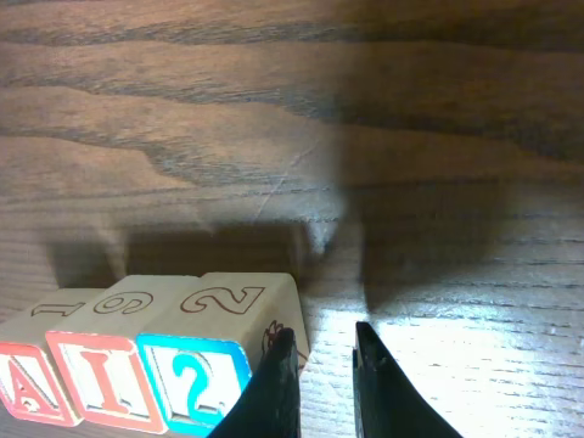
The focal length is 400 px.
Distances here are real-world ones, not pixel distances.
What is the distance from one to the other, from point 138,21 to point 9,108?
56mm

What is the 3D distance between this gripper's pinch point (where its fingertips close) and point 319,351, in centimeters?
1.9

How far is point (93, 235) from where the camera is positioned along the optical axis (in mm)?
130

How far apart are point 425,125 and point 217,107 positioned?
0.05 metres

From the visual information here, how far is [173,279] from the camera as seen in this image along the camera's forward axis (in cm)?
11.9

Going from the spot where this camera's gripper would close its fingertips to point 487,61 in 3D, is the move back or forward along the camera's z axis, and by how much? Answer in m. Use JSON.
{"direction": "back", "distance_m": 0.021}

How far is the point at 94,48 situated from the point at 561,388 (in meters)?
0.14

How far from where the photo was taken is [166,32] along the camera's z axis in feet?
0.31

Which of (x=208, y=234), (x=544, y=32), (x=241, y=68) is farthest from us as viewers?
(x=208, y=234)

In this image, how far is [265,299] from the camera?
96 mm

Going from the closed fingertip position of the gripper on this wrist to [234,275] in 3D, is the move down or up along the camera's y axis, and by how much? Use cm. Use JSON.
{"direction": "up", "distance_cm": 1.8}

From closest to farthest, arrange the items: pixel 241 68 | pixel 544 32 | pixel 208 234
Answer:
pixel 544 32 → pixel 241 68 → pixel 208 234

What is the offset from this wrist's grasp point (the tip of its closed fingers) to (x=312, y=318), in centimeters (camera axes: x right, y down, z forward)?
(0.0, -0.7, 1.6)

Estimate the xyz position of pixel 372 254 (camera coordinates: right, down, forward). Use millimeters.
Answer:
(20, 9, 97)

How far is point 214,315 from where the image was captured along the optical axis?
0.09m

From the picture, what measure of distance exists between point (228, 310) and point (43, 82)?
0.08 m

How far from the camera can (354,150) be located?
0.293 feet

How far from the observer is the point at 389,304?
10.0cm

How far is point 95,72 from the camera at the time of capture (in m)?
0.11

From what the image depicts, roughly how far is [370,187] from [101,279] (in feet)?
0.32

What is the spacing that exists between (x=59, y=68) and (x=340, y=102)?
0.08 metres

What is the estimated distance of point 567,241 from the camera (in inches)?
3.13

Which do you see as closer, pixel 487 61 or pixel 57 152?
pixel 487 61

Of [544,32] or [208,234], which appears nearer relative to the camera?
[544,32]

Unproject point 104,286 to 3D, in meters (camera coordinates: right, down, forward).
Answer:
(-0.063, 0.023, 0.137)

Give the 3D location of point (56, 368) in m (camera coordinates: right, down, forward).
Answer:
(-0.064, 0.041, 0.111)
